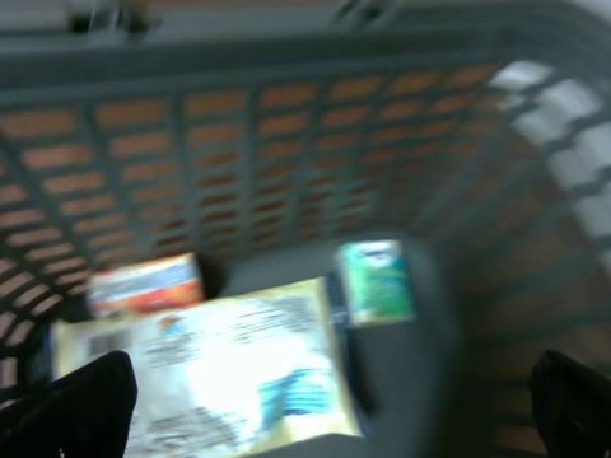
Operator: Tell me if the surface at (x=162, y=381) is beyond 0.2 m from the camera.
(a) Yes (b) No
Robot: a
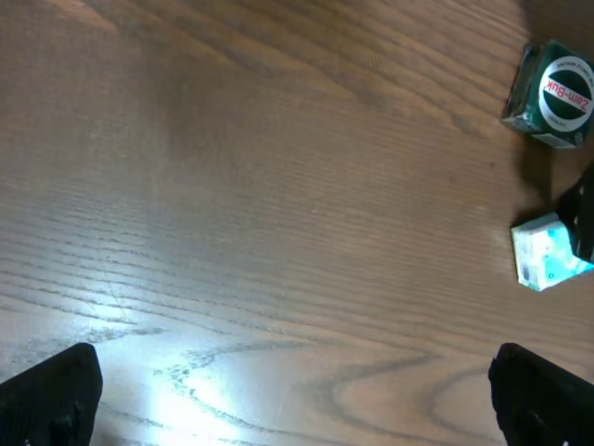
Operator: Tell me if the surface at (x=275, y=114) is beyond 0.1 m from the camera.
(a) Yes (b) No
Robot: a
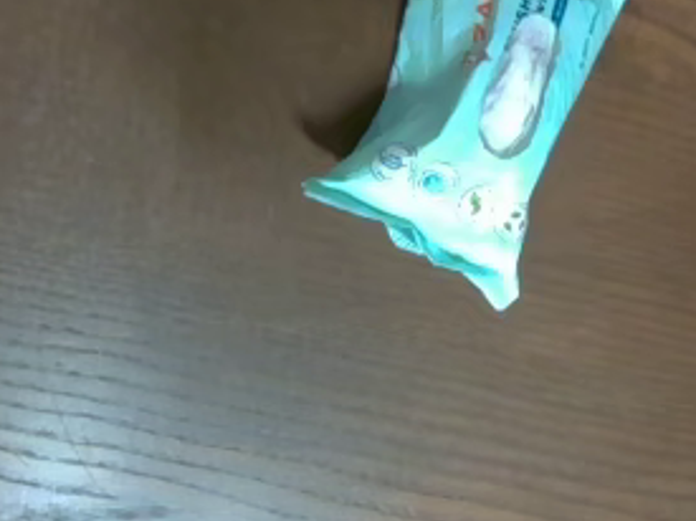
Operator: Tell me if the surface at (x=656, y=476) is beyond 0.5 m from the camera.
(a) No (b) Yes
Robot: a
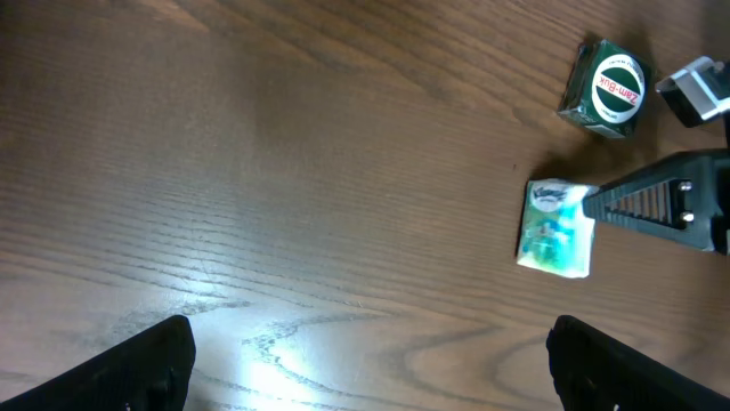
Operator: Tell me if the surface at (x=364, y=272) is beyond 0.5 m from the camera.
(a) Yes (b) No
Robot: b
